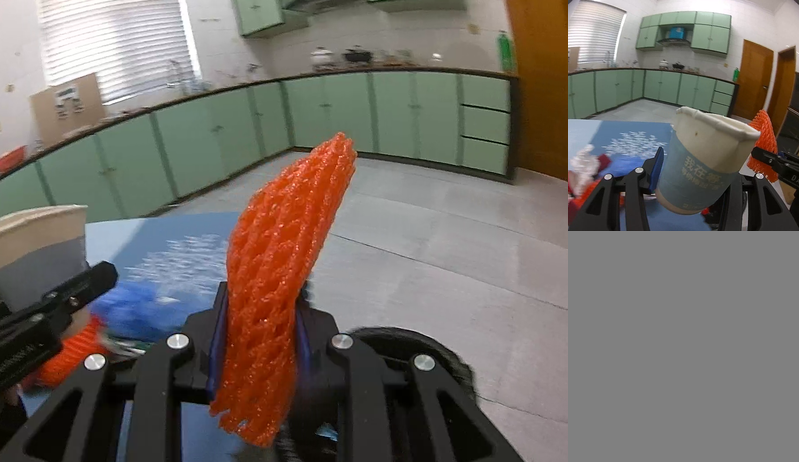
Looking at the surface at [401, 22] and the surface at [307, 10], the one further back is the surface at [307, 10].
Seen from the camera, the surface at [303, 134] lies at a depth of 2.55 m.
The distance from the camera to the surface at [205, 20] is 2.09 m.
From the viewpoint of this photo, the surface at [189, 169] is 1.94 m away.
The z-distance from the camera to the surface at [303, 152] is 2.63 m.
